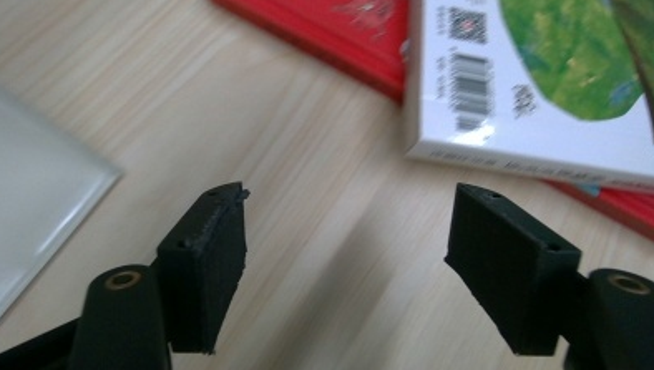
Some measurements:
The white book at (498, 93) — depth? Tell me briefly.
Roughly 12.9 cm from the viewpoint.
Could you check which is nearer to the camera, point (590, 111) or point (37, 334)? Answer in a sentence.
Point (37, 334) is closer.
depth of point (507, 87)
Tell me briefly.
13.0 cm, roughly.
